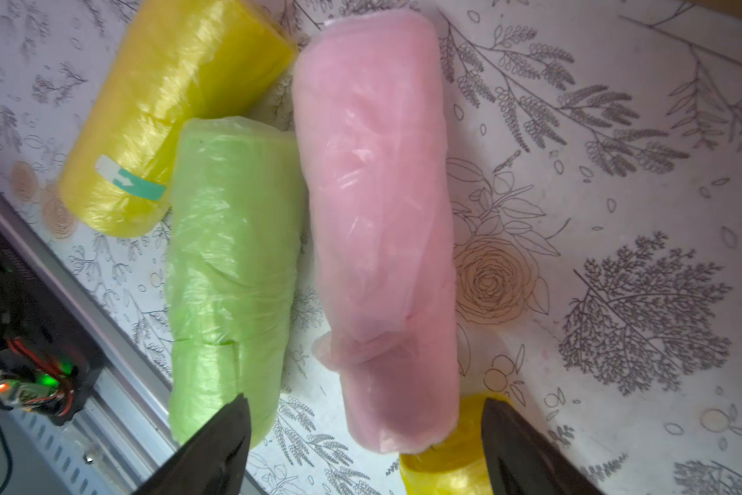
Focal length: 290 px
Scanning the image from right to left, would you reach the green roll at (231,270) before or after the gripper? after
Suppose the green roll at (231,270) gets carried past the pink roll at (375,225) to its far side. Would it go right or left across the image? right
If a printer prints this photo starting from its top edge, which of the pink roll at (375,225) or the yellow roll at (442,473) gets printed first? the pink roll
